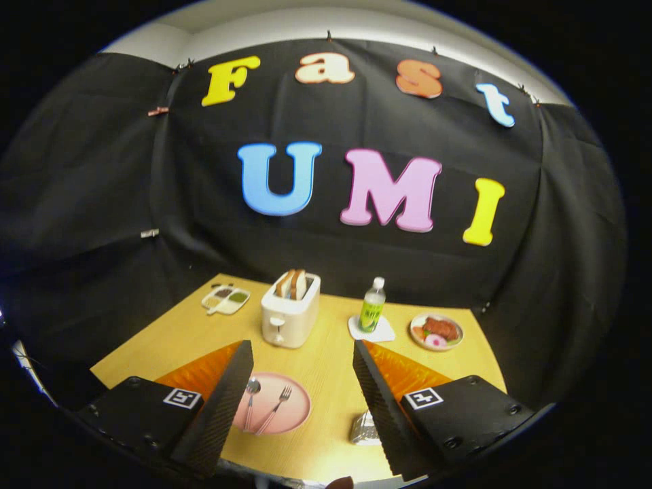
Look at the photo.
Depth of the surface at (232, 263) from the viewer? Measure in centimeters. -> 96 cm.
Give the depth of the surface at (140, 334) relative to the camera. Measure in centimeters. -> 45 cm.
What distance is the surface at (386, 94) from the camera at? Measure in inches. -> 26 in.
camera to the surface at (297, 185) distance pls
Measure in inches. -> 32 in.
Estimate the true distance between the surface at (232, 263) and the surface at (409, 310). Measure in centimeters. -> 79 cm.
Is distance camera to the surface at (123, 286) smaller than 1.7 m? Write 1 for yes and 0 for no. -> 1
